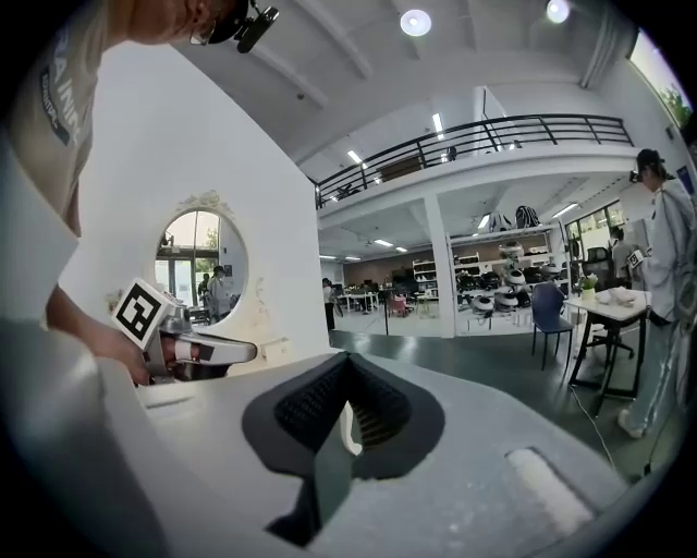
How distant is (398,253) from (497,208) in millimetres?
3089

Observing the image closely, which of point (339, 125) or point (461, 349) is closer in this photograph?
point (461, 349)

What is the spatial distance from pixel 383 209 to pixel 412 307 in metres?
3.273

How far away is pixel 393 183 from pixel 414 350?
2690 mm

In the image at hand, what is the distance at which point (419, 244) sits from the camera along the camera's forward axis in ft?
16.610

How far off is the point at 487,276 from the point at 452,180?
1.551m

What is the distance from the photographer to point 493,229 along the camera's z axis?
197.0 cm

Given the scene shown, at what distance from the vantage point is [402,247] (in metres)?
5.110

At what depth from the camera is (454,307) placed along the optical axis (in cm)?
223.5

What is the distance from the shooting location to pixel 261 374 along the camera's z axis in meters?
0.076

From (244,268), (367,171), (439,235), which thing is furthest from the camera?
(367,171)

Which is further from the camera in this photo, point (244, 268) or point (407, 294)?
point (407, 294)

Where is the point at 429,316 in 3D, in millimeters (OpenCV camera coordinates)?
(2214, 1139, 4147)

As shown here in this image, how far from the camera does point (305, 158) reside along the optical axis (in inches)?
165.33

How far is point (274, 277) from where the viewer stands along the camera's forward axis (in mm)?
988

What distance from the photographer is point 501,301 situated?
1.934 m

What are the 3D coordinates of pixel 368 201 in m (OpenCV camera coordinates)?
(0.390, -1.377, 2.942)
